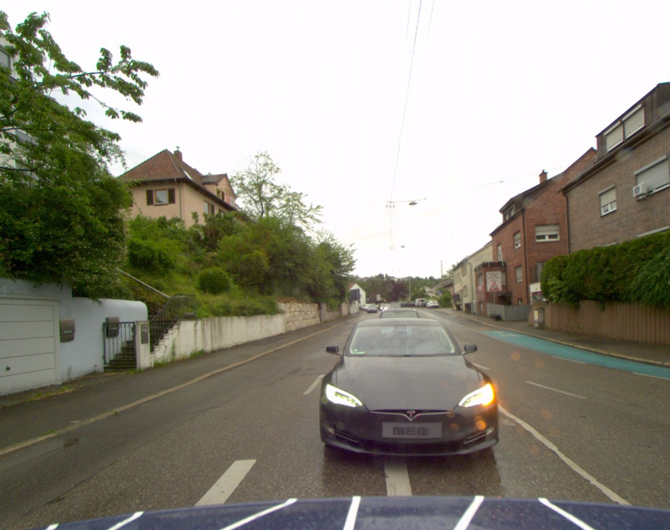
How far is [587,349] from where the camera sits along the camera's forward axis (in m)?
12.5

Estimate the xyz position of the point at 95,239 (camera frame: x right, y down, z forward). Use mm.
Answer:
(-6090, -580, 9922)

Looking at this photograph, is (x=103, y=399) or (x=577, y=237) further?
(x=577, y=237)

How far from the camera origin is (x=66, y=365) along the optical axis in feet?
32.1

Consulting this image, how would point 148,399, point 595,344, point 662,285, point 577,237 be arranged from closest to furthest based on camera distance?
point 148,399, point 662,285, point 595,344, point 577,237

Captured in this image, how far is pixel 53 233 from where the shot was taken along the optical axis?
30.5 ft

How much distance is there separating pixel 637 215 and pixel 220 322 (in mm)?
19270

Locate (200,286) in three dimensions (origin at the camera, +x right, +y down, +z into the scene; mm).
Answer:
(-6681, 1182, 18809)

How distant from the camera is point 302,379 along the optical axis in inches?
358

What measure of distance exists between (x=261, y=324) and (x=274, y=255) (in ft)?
20.8

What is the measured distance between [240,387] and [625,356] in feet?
38.1

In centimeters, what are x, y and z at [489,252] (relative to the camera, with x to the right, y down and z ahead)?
(1880, -139, 4321)

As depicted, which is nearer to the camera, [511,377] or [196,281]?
[511,377]

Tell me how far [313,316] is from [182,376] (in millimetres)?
23259

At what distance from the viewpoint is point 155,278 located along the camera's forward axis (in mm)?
15924

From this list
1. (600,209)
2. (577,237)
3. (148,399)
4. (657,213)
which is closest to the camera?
(148,399)

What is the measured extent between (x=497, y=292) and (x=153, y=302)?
28.9 meters

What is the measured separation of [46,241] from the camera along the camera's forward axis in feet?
30.2

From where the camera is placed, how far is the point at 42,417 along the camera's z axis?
6.66 meters

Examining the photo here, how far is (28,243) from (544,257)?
96.8ft

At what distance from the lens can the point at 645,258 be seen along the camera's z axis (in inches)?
468

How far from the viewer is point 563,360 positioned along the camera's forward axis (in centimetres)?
1106

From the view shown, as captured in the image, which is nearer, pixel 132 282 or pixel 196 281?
pixel 132 282
